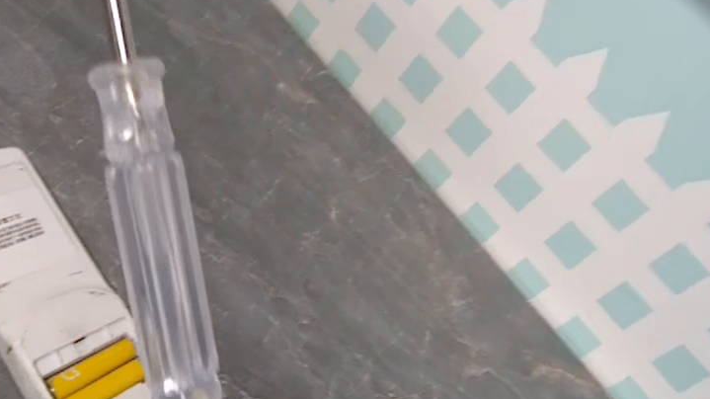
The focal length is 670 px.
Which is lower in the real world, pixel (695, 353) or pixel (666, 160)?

Pixel (695, 353)

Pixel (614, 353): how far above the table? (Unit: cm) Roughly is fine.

Approx. 0 cm

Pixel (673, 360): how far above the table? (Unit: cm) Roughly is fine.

Approx. 4 cm

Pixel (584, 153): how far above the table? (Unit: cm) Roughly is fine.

Approx. 9 cm

